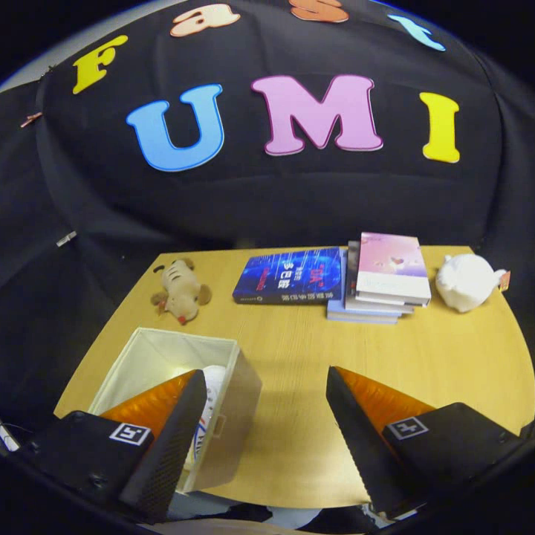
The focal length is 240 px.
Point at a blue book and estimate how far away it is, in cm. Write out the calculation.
Location: (290, 276)
Opposite edges: (239, 278), (343, 275)
Apparent size = sqrt((343 - 239)^2 + (278 - 275)^2) = 104 px
Physical size ≈ 27.1 cm
Distance = focal length * physical size / apparent size = 240 * 27.1 / 104 = 62.5 cm
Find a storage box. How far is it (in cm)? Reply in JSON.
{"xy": [134, 365], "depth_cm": 35.8}
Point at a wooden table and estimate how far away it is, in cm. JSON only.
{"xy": [305, 350], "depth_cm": 48.1}
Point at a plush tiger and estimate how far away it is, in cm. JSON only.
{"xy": [180, 292], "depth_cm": 61.9}
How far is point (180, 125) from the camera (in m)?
0.596
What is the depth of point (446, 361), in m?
0.370
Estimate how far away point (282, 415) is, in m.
0.361
